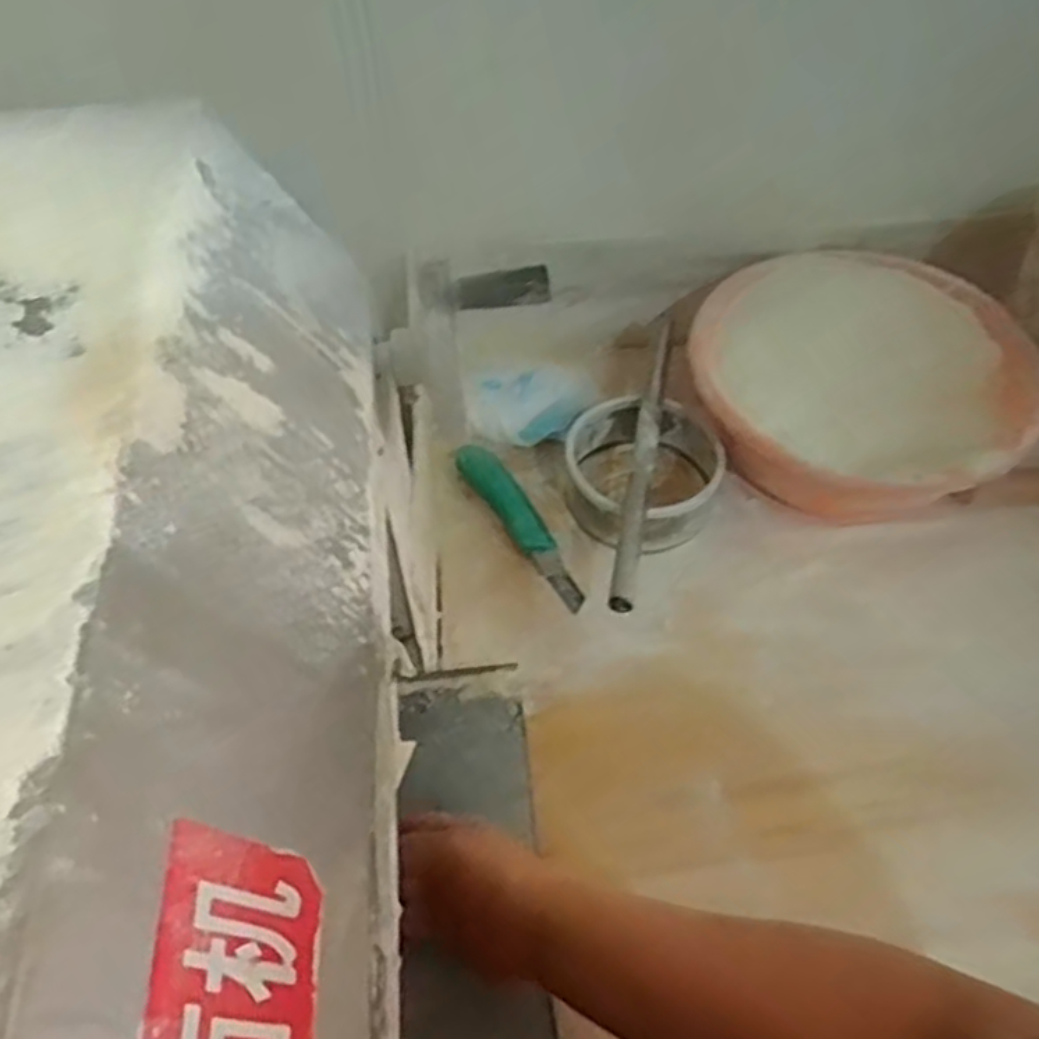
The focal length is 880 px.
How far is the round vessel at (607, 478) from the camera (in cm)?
68.0
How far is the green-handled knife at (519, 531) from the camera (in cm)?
69.2
